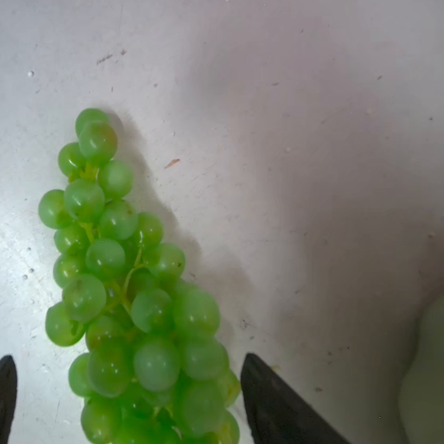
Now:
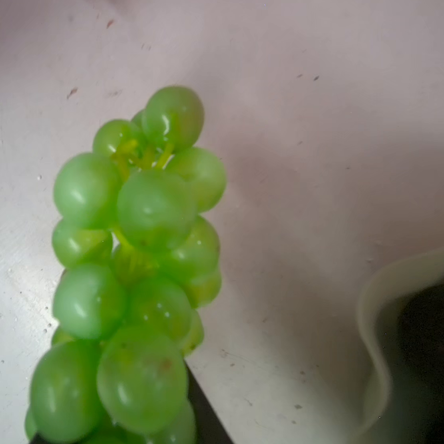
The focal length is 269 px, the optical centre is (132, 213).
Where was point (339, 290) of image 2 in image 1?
[389, 266]
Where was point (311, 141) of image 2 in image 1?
[393, 78]
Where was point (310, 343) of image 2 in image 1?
[346, 322]
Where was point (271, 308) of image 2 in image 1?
[309, 278]
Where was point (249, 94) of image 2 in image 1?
[327, 1]
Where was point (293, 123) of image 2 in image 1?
[376, 51]
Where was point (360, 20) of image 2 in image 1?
out of view
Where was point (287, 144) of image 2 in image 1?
[363, 78]
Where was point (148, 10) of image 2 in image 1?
out of view
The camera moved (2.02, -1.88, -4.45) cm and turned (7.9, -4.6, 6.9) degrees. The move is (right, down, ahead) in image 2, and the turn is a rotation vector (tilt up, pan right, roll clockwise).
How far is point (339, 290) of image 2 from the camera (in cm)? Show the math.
Match in image 1: (389, 266)
Lens distortion: small, but non-square pixels can throw off triangulation
Depth: about 17.6 cm
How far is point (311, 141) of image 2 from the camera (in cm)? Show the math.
Match in image 1: (393, 78)
Lens distortion: small, but non-square pixels can throw off triangulation
Depth: about 18.8 cm
